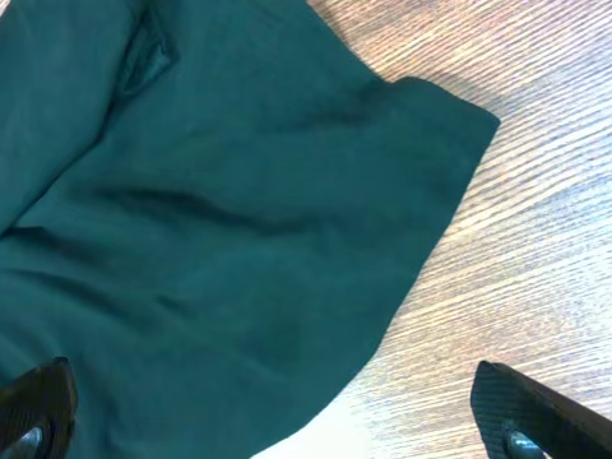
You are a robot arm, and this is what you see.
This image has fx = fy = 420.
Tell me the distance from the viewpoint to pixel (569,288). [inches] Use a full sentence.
The depth of pixel (569,288) is 7.9 inches.

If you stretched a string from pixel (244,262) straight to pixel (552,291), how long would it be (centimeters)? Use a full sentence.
Pixel (244,262) and pixel (552,291) are 15.1 centimeters apart.

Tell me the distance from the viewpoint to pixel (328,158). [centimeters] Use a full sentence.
Pixel (328,158) has a depth from the camera of 20.3 centimeters.

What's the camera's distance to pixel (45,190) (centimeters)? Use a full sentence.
From where the picture was taken, pixel (45,190) is about 23.7 centimeters away.

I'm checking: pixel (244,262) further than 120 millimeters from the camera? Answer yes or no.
yes

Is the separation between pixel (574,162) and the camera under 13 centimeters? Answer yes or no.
no

